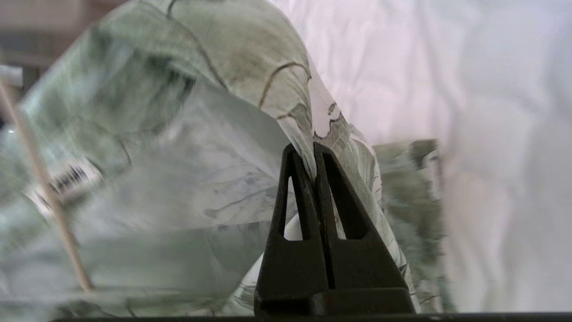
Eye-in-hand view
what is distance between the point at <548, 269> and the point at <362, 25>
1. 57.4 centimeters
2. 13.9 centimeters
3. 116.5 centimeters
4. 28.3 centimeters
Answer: 4
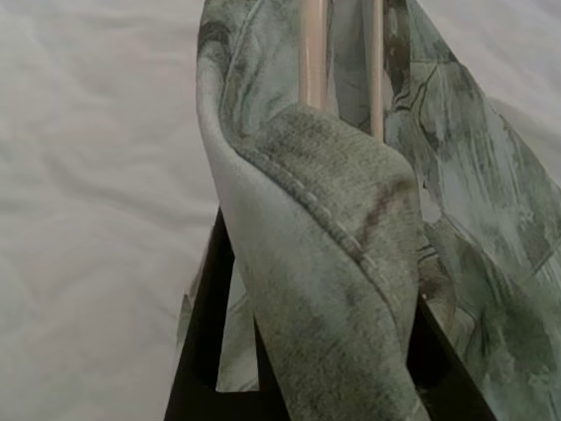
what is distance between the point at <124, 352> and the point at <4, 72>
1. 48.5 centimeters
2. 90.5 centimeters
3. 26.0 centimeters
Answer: 3
